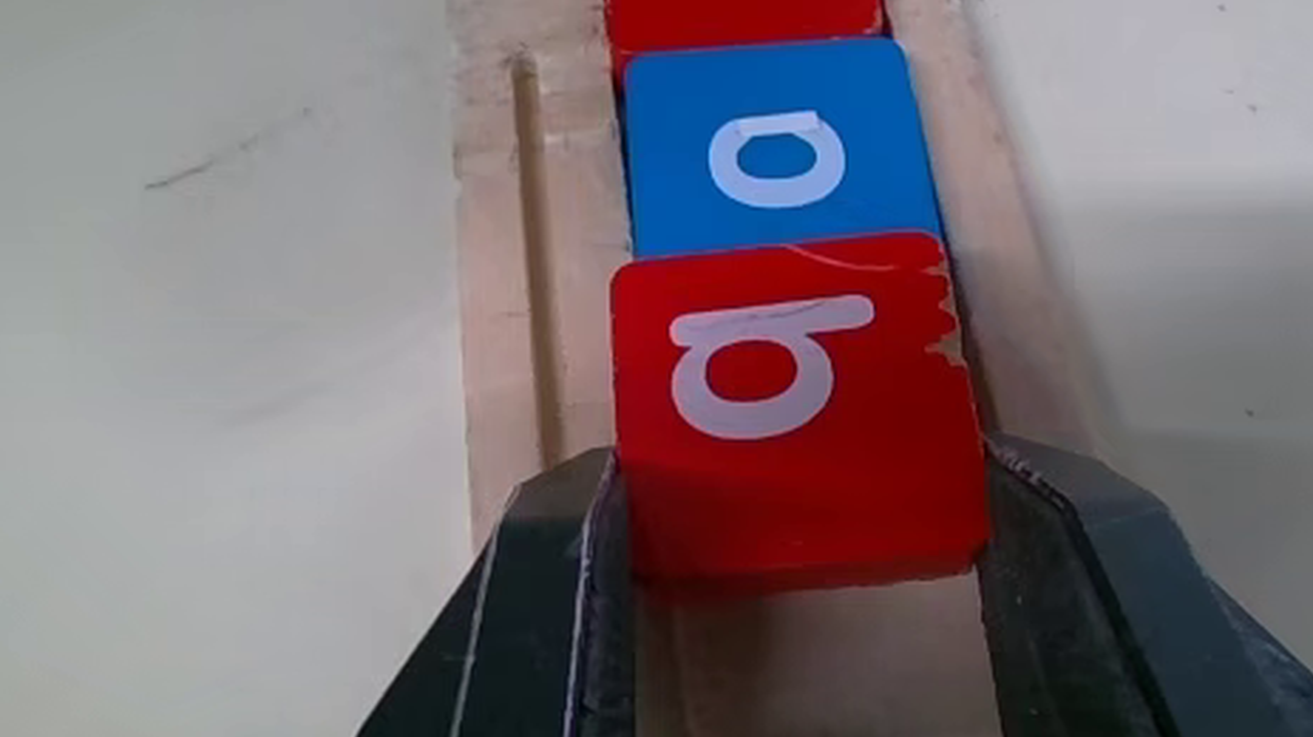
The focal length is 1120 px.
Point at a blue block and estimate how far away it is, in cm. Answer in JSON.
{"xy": [778, 143], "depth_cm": 11.7}
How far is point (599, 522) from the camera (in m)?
0.082
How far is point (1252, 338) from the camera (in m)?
0.116
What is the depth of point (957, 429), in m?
0.095
